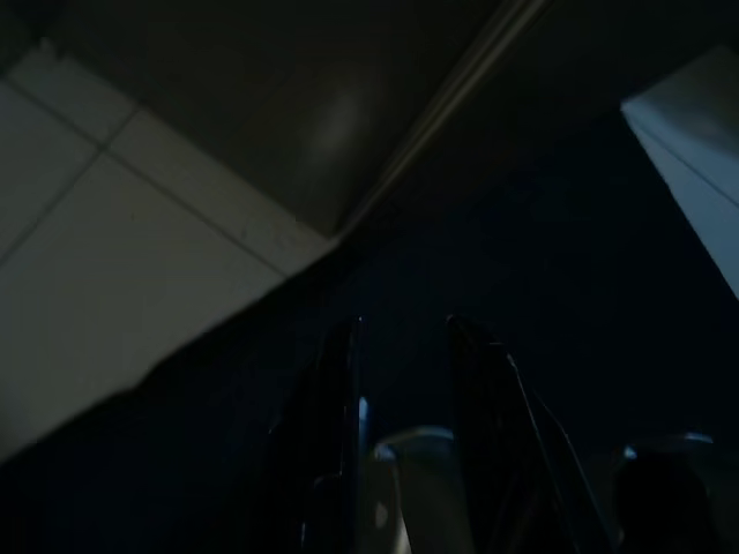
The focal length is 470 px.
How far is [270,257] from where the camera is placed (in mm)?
762

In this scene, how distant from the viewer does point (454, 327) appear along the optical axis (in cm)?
10.1

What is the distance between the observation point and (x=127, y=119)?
0.771 m

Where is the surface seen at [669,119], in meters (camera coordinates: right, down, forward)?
(0.557, -0.295, 0.881)

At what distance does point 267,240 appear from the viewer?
30.55 inches

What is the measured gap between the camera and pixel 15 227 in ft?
2.296

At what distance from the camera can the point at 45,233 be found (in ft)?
2.301

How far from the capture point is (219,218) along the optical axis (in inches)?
30.60

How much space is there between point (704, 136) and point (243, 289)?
905 mm

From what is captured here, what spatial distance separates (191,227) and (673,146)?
34.72 inches

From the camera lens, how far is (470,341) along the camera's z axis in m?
0.095

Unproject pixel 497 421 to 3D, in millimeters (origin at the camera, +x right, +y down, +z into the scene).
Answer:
(20, 24, 76)
